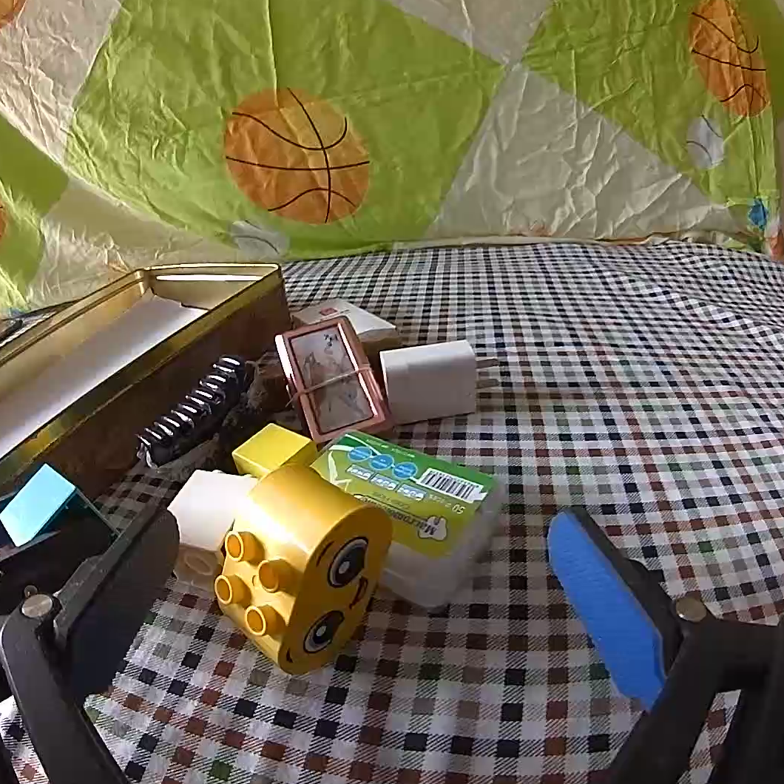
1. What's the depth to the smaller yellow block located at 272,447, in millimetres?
around 189 millimetres
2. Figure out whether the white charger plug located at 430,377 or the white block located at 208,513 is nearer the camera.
the white block
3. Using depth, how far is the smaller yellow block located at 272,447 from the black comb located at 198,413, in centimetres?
around 4.2 centimetres
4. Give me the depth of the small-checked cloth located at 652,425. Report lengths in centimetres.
around 20.4 centimetres
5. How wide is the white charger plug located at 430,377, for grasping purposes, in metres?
around 0.047 metres
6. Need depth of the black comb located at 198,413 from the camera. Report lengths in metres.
around 0.201 metres
